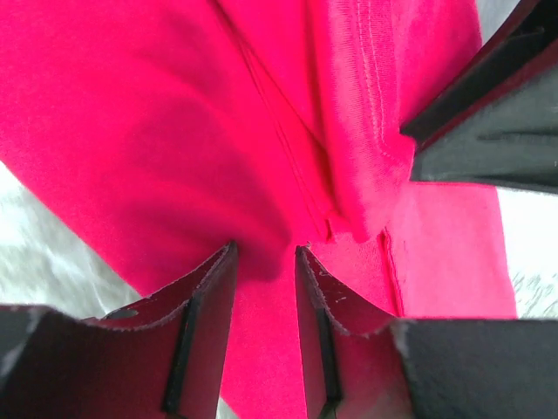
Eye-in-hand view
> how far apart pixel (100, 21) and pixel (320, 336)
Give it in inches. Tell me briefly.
Roughly 4.4 inches in a straight line.
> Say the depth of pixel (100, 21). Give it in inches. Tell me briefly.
Looks like 4.2 inches.
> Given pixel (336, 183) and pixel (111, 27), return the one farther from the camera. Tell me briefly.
Pixel (336, 183).
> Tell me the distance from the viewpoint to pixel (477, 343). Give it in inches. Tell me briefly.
Close to 1.2 inches.
